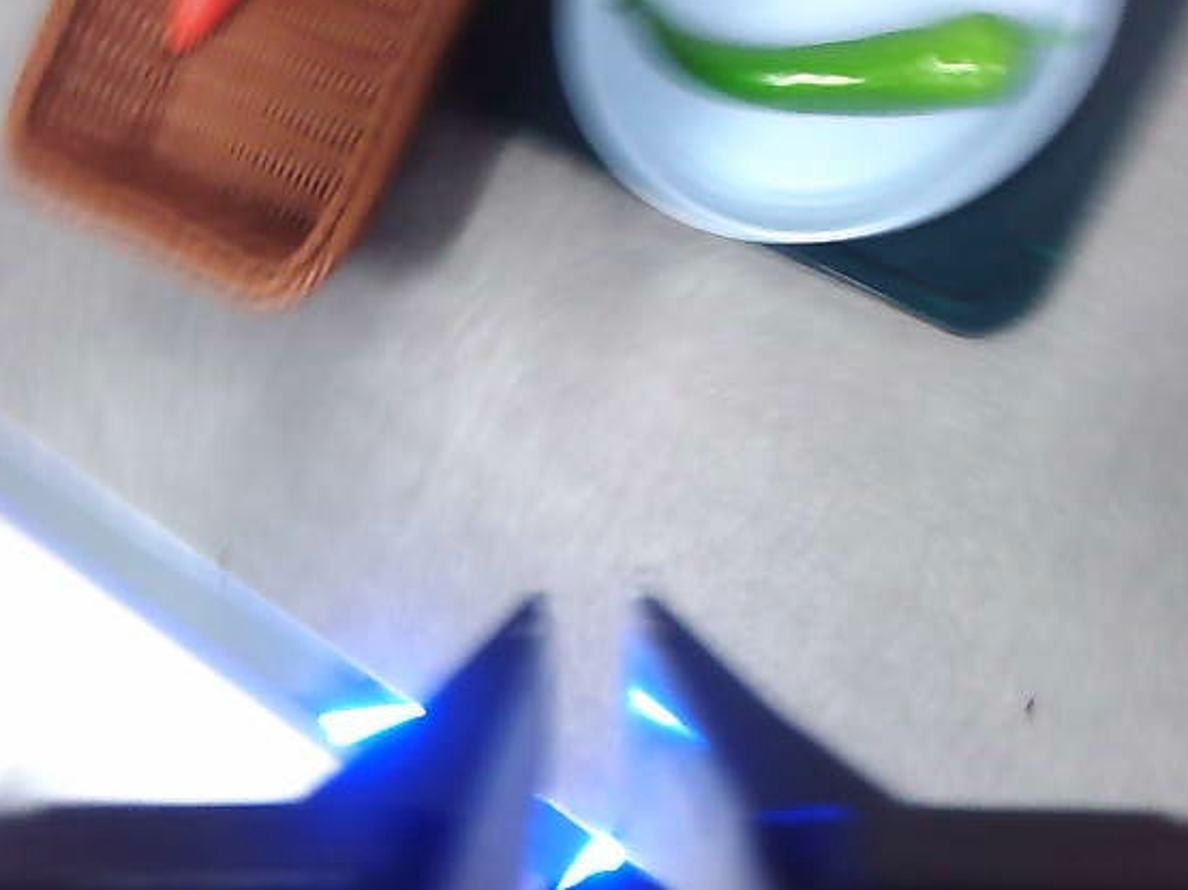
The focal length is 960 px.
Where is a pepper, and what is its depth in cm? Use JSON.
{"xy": [970, 58], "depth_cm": 33.8}
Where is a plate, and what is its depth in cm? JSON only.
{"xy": [733, 167], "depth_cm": 39.2}
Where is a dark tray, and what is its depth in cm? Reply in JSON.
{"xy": [970, 268], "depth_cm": 36.3}
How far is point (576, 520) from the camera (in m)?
0.41
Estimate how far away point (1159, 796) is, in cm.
33.1
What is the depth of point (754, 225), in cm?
37.3
